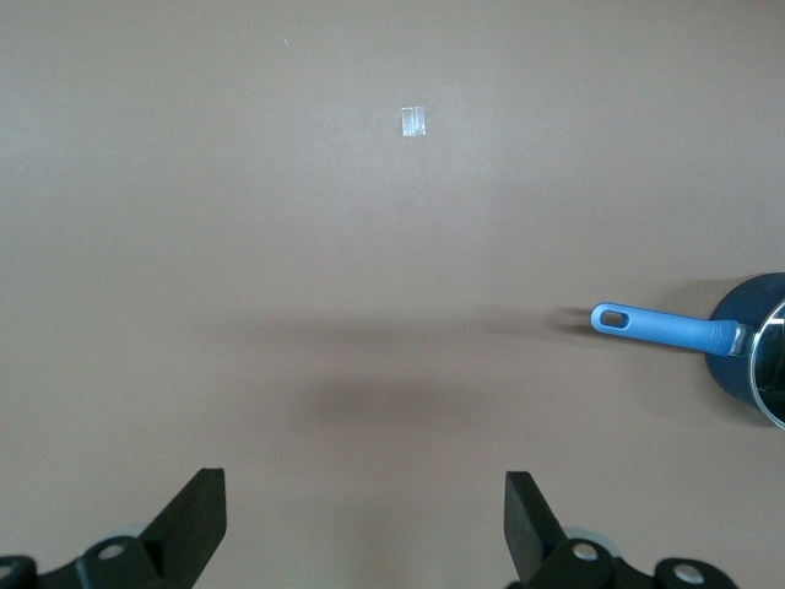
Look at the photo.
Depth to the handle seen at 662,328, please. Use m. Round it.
0.45 m
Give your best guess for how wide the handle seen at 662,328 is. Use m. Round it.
0.03 m
